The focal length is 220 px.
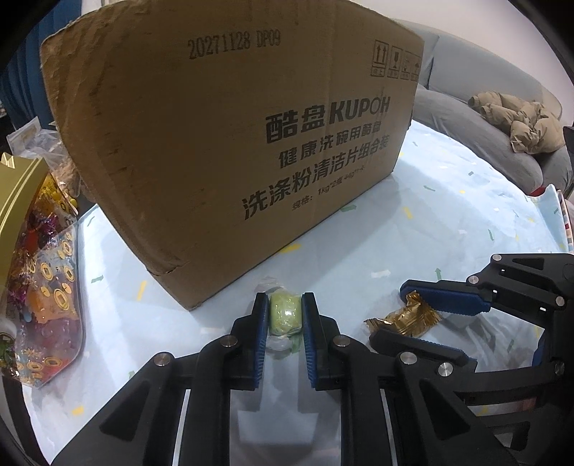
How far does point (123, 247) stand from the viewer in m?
0.157

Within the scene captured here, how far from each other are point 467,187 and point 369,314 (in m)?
0.234

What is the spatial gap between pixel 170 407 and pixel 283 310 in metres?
0.076

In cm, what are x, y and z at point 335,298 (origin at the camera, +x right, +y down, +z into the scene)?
(3.2, 3.4, 13.1)

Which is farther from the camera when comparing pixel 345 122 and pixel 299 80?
pixel 345 122

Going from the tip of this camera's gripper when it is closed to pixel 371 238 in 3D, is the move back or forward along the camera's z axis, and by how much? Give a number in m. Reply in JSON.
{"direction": "forward", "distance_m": 0.029}

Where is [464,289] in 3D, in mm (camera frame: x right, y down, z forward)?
(100, 25, 90)

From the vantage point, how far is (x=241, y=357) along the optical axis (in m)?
0.074

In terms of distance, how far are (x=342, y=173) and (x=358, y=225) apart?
0.048 m

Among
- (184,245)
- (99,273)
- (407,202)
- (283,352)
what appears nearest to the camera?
(184,245)

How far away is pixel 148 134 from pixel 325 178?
0.337 feet

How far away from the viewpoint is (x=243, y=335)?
0.283 ft

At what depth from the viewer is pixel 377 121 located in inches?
4.88

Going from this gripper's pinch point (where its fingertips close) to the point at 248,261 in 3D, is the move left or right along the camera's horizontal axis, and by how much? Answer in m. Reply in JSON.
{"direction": "left", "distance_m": 0.021}

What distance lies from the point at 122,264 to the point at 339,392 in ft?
0.599

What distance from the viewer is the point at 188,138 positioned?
0.197ft

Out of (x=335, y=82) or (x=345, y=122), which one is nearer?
(x=335, y=82)

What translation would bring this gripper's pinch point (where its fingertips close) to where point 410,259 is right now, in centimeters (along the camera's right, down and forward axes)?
(9.5, -2.3, 1.6)

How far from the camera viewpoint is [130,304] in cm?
12.6

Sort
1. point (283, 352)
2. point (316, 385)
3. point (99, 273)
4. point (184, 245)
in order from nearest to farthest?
point (316, 385), point (184, 245), point (283, 352), point (99, 273)

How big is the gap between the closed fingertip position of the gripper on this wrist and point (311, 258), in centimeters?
3.6

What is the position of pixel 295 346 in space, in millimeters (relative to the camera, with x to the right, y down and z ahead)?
(6, 57, 113)

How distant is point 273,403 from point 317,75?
158 millimetres

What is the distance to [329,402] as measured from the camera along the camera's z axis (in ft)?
0.303

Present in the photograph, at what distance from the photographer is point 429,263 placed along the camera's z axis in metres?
0.144

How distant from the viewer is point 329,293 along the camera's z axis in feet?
0.437

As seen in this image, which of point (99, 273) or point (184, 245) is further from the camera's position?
point (99, 273)
